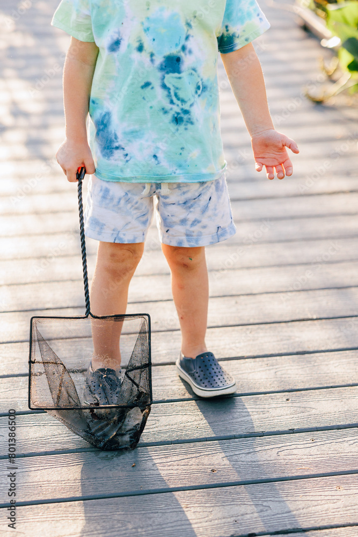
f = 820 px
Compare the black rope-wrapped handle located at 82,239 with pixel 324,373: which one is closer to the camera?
Closer: the black rope-wrapped handle located at 82,239
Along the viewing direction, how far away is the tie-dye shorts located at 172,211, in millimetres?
About 1292 mm.
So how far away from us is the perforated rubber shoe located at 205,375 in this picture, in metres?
About 1.417 m.
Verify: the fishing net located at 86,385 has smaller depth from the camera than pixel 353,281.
yes
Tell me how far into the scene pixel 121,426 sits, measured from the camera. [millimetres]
1297 mm, roughly.
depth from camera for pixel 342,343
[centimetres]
154.6 cm from the camera.
